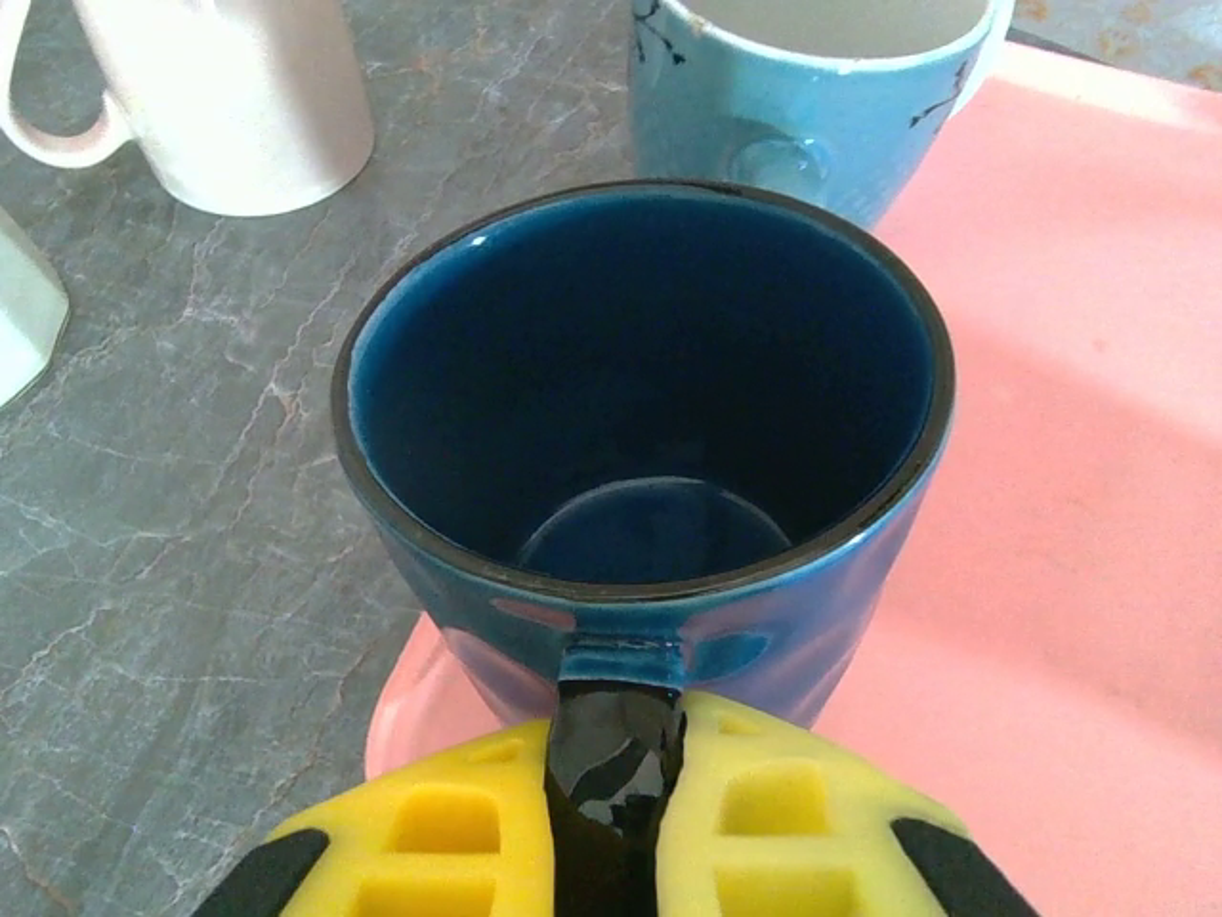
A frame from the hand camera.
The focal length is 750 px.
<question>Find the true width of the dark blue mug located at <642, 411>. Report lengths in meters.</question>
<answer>0.077 meters</answer>
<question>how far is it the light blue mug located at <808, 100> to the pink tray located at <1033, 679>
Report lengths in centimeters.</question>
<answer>15.3 centimeters</answer>
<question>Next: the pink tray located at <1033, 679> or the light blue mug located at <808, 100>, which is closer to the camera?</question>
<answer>The light blue mug</answer>
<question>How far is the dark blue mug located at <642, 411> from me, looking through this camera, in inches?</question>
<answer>6.6 inches</answer>
